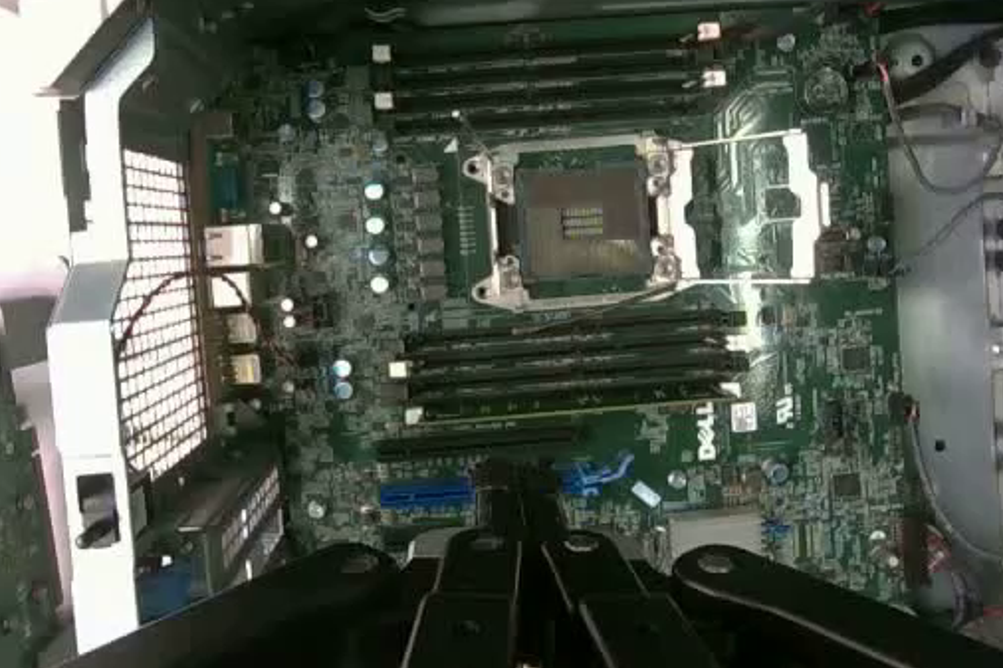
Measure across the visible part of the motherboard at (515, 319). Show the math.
Real size: about 30.8 cm
Edge pixels: (208, 334), (895, 301)
Apparent size = sqrt((895 - 208)^2 + (334 - 301)^2) = 688 px
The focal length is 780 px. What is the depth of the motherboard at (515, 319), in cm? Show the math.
Distance = focal length * real size / apparent size = 780 * 30.8 / 688 = 34.9 cm
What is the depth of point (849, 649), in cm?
8.4
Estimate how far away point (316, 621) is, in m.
0.090
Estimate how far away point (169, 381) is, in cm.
28.2
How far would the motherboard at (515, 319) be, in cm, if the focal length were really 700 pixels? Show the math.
Distance = focal length * real size / apparent size = 700 * 30.8 / 688 = 31.3 cm
